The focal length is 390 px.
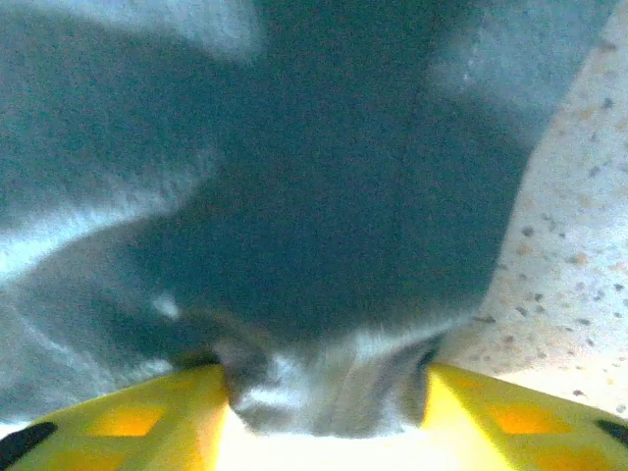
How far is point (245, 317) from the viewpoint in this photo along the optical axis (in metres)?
0.080

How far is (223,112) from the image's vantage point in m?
0.064

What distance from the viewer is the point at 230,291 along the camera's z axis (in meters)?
0.078

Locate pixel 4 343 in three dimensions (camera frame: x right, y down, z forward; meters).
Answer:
(-0.071, 0.024, 0.087)

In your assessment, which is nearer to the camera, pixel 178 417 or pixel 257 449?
pixel 178 417

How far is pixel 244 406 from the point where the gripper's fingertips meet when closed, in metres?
0.020

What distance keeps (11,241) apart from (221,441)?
0.061 metres

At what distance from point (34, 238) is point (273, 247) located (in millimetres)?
45

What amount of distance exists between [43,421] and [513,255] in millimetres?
92

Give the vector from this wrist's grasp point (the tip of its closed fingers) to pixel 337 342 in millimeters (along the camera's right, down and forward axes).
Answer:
(3, -12, -9)

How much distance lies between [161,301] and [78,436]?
0.088 ft

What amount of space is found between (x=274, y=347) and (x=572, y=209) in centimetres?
6.6

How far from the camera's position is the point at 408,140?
0.215ft

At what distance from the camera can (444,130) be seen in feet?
0.212

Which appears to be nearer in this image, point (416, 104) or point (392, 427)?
point (416, 104)

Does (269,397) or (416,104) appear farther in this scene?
(269,397)

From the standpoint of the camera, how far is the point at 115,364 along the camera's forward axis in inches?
3.47

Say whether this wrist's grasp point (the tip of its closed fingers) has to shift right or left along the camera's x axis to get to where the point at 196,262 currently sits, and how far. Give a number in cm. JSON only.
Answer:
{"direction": "left", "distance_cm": 2.5}

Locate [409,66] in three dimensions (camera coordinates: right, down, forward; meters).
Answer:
(0.015, -0.027, 0.060)

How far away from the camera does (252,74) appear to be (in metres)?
0.061

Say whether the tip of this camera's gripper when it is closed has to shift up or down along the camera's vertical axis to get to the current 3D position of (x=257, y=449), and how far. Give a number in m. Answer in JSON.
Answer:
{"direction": "down", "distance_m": 0.024}

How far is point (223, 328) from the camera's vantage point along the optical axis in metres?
0.082

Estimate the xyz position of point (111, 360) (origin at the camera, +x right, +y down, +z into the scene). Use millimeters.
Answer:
(-47, 28, 88)

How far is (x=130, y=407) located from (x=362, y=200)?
2.28 inches

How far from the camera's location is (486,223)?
0.073m
